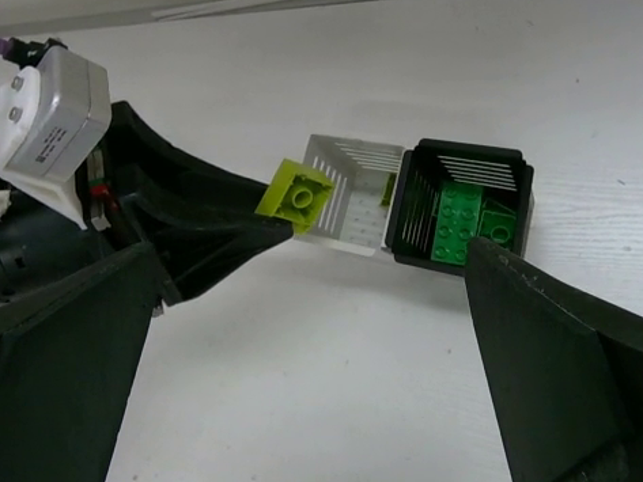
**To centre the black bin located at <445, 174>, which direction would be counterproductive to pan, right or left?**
left

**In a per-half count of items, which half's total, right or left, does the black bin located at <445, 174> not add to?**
left

